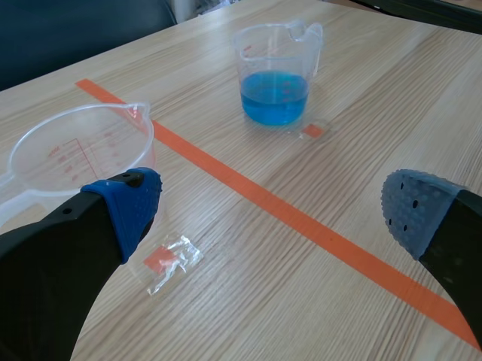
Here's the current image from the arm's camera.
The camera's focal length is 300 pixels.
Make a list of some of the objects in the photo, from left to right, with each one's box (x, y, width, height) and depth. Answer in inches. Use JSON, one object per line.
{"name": "clear plastic measuring cup", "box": [0, 103, 155, 123], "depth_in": 9.0}
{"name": "dark blue chair", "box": [0, 0, 176, 90], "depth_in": 20.1}
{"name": "orange tape strip", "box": [77, 80, 403, 269], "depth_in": 8.0}
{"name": "orange tape strip", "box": [143, 246, 33, 29], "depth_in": 9.1}
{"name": "clear tape piece", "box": [144, 233, 59, 63], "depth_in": 9.2}
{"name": "clear plastic measuring cup", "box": [233, 20, 90, 105], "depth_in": 11.1}
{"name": "orange tape strip", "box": [302, 124, 22, 14], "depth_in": 13.3}

